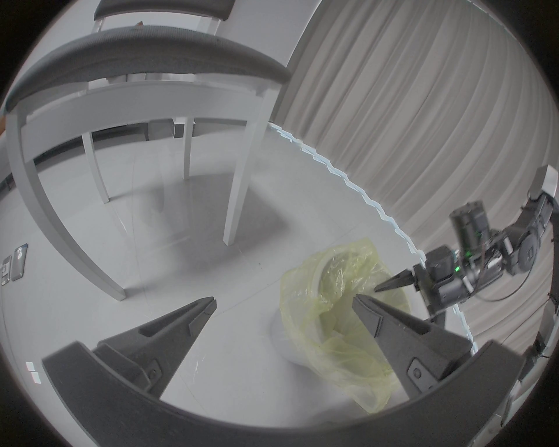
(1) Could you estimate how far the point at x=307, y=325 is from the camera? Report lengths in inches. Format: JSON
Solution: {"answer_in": 5.9}
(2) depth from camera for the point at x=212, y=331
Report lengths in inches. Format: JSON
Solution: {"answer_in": 11.1}
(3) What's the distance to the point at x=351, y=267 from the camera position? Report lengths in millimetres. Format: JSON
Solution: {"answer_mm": 245}
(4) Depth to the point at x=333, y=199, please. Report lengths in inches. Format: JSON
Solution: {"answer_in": 36.6}
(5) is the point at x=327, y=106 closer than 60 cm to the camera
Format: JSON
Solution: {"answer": false}
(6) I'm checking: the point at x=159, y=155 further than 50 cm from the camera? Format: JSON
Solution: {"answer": true}
